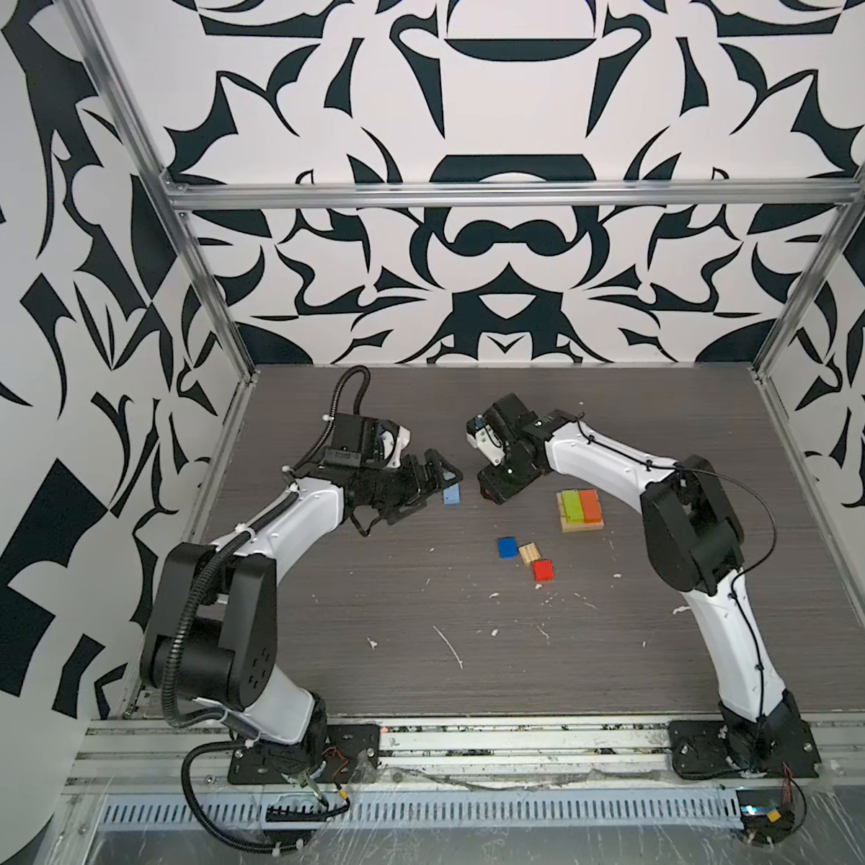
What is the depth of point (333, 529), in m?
0.648
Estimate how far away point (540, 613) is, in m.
0.886
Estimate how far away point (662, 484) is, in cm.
60.5
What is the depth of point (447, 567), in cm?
93.4
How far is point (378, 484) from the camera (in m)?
0.773
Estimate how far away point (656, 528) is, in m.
0.588
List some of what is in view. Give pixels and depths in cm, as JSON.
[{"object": "lime green wood block", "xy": [571, 498], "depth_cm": 99.2}, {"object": "dark blue wood cube", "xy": [508, 548], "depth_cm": 94.3}, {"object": "small natural wood cube", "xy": [530, 552], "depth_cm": 93.5}]
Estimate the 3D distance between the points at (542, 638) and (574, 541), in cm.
17.8
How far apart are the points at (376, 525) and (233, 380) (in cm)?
68.6
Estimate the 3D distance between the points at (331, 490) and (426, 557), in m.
0.356
